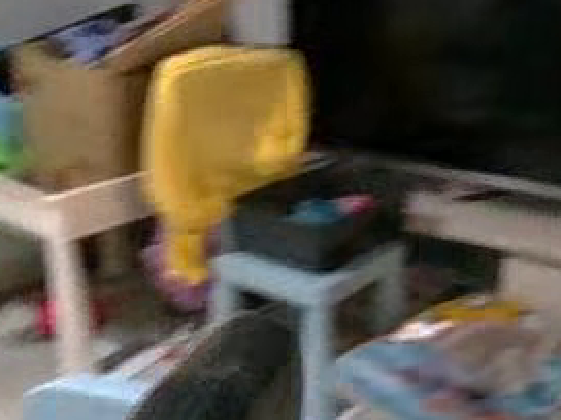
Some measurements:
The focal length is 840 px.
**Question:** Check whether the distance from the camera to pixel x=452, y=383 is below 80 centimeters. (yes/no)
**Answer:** no

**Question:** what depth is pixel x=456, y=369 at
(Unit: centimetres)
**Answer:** 119.4 centimeters

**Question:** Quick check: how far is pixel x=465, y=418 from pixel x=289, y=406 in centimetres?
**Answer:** 106.2 centimeters

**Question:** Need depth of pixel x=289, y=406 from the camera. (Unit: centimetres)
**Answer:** 9.0 centimeters

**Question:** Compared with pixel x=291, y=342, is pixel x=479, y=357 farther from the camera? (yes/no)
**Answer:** yes

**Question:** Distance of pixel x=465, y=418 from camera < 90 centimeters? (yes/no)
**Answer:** no

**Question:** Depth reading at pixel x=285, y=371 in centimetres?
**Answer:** 8.6 centimeters

